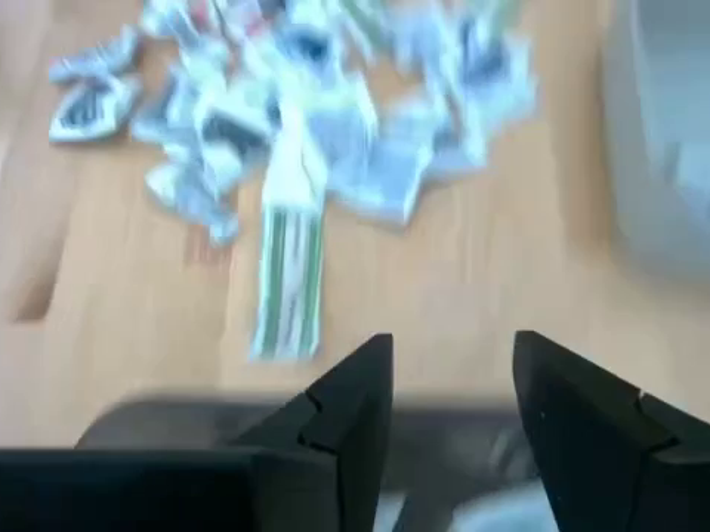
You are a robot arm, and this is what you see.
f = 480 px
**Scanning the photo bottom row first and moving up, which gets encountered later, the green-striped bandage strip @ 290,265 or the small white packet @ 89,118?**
the small white packet

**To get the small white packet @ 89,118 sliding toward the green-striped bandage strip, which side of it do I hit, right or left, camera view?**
left

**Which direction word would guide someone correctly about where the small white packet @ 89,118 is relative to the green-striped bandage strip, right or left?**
left

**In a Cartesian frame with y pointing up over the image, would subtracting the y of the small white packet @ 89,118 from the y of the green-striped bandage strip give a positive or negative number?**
negative

